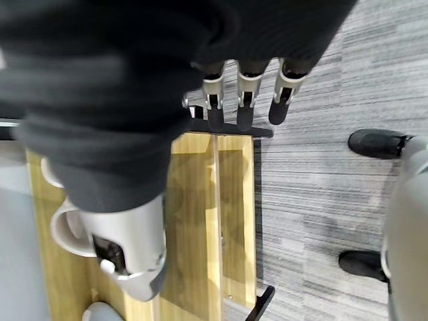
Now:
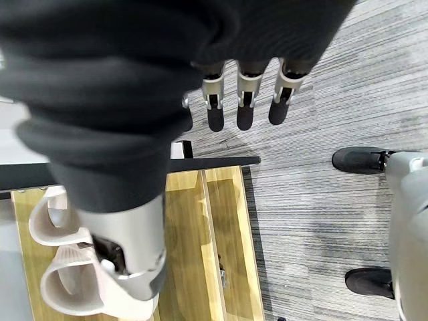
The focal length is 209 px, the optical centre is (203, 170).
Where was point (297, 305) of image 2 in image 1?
[288, 277]
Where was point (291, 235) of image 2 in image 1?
[292, 211]
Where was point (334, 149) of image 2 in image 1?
[353, 129]
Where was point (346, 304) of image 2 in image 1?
[335, 282]
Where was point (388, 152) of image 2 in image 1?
[408, 138]
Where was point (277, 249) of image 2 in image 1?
[277, 223]
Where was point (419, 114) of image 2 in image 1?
out of view
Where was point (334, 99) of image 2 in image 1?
[363, 74]
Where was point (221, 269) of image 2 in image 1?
[221, 235]
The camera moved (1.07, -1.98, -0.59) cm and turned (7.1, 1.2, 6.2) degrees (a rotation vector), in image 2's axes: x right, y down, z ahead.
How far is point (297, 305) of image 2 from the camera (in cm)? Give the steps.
Same point in image 1: (288, 277)
Lens distortion: small
With the camera's turn undone = (288, 277) rotated by (-7.1, -1.2, -6.2) degrees = (302, 300)
Disparity in x = 302 − 297 = 5 px, too small to triangulate
Depth by eye ≈ 61.9 cm
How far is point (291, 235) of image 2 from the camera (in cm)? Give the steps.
Same point in image 1: (292, 211)
Lens distortion: small
With the camera's turn undone = (292, 211) rotated by (-7.1, -1.2, -6.2) degrees = (295, 228)
Disparity in y = 228 − 235 = -7 px, too small to triangulate
Depth by eye ≈ 61.8 cm
